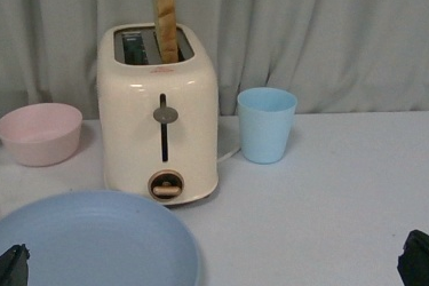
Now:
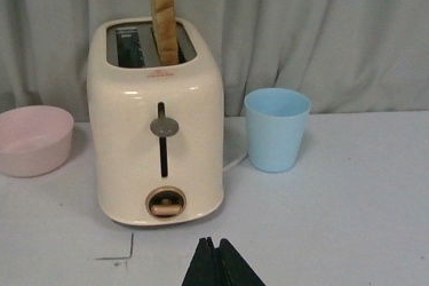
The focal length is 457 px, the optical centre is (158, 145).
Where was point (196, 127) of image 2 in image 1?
[193, 117]
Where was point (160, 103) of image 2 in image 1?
[162, 94]
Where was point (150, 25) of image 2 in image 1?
[153, 30]
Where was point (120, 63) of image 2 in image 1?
[126, 61]
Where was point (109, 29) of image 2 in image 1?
[116, 33]
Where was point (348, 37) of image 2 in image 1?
[332, 42]
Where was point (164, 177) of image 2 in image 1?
[164, 162]
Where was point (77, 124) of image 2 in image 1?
[85, 121]
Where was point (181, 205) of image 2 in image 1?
[179, 187]
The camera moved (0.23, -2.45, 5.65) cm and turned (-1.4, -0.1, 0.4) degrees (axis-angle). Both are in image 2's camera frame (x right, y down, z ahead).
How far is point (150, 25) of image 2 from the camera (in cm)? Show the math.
Match in image 1: (153, 30)
Lens distortion: small
Corrected for the turn = (153, 30) rotated by (1.4, 0.1, -0.4) degrees = (153, 18)
Parallax in y = 18 - 25 = -7 px, too small to triangulate
Depth by eye ≈ 56.3 cm
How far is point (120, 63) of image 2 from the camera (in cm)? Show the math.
Match in image 1: (126, 61)
Lens distortion: small
Corrected for the turn = (126, 61) rotated by (1.4, 0.1, -0.4) degrees = (126, 50)
Parallax in y = 50 - 63 = -13 px
Pixels from centre = 50 - 145 = -95 px
Depth = (focal length × move down - pixels from centre × move ahead) / parallax = (457 × (-2.45) - (-95) × 5.65) / (-13) = (-1119.65 - (-536.75)) / (-13) = -582.9 / (-13) = 44.8 cm
